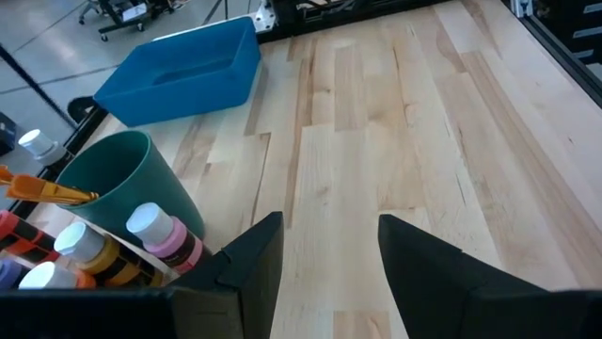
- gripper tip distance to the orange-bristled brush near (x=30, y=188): 20.1 cm
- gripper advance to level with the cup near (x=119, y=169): 17.7 cm
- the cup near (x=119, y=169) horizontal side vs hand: Left
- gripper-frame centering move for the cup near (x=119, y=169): Left 18.8 cm, then down 4.2 cm
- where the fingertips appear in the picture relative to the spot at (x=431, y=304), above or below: Above
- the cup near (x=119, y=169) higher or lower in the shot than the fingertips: Higher
